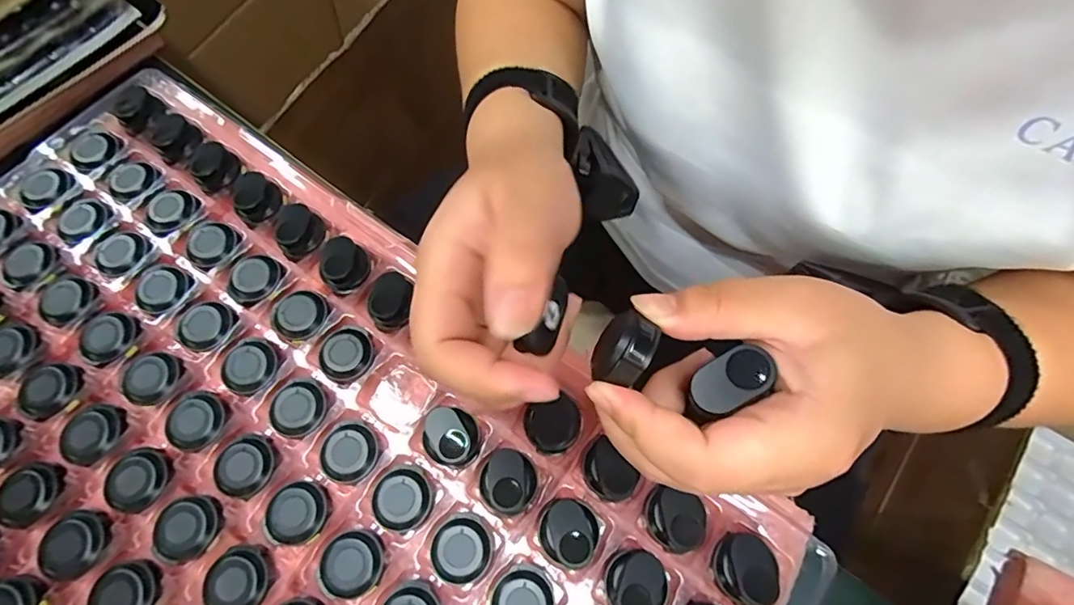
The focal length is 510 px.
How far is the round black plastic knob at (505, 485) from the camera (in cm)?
25.0
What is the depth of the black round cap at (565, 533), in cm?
24.0
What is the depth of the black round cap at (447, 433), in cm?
25.8
